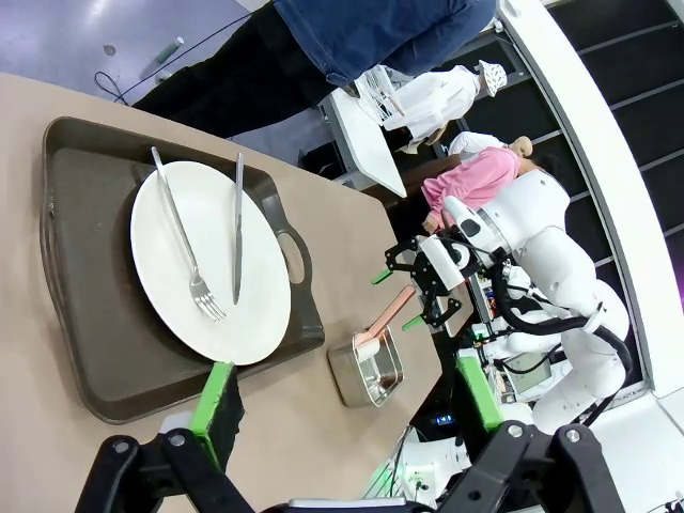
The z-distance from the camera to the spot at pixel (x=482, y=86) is 246 cm.
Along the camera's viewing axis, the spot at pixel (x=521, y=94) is 416 cm out.
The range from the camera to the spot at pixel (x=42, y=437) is 21 cm.
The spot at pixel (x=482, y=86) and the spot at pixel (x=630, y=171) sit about 255 cm from each other.
